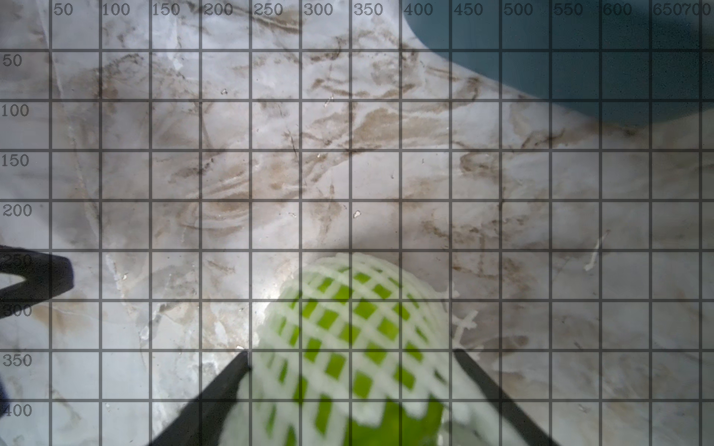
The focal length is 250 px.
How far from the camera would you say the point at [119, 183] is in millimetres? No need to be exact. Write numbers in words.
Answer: One hundred sixty-one millimetres.
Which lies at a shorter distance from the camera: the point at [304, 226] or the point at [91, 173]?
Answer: The point at [304, 226].
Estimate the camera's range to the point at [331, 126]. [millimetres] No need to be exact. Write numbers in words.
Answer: One hundred thirty-five millimetres.
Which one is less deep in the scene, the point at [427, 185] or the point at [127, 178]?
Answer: The point at [427, 185].
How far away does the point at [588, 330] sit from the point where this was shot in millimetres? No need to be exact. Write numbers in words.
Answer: One hundred fourteen millimetres.
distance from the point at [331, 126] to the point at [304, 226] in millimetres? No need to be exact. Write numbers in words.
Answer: Fifty-three millimetres.
